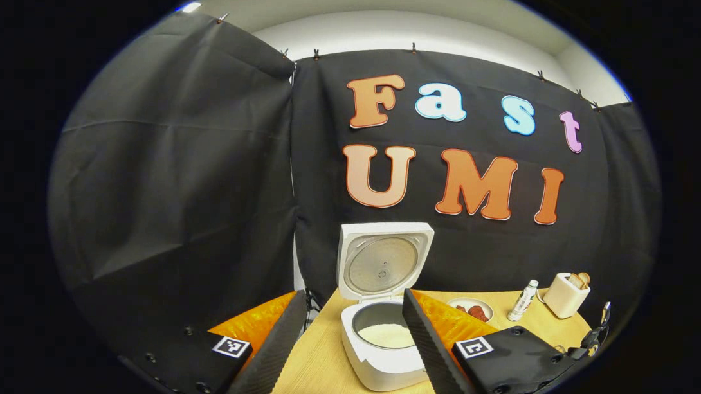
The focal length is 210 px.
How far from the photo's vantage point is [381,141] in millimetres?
850

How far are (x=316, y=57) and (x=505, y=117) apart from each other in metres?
1.04

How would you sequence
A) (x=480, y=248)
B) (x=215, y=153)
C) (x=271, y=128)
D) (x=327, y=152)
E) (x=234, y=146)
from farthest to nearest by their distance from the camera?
1. (x=327, y=152)
2. (x=271, y=128)
3. (x=480, y=248)
4. (x=234, y=146)
5. (x=215, y=153)

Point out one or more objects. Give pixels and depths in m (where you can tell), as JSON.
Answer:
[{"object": "small plate", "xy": [471, 308], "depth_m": 0.542}, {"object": "white rice cooker", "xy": [382, 336], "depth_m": 0.442}, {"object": "little white bottle", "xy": [523, 300]}, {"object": "wooden desk", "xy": [321, 381]}, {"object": "cream toaster", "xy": [566, 294]}]

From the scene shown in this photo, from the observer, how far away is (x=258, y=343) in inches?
2.73

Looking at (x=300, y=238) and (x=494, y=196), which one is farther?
(x=300, y=238)

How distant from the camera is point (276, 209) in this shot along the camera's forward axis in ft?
2.94

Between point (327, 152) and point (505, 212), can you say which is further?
point (327, 152)

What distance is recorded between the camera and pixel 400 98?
0.80 m

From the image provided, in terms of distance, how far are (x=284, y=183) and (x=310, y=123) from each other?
1.182 ft

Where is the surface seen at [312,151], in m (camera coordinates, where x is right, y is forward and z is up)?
(-0.181, 0.962, 0.251)

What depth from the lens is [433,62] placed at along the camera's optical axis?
733mm

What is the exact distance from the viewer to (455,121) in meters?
0.74

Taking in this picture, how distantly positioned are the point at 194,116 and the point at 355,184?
0.72 meters

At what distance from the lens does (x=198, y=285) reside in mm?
477

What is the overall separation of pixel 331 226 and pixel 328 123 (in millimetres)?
574

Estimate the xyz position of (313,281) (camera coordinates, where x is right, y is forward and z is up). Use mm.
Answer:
(-214, 1066, -540)

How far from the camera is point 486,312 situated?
1.671 ft
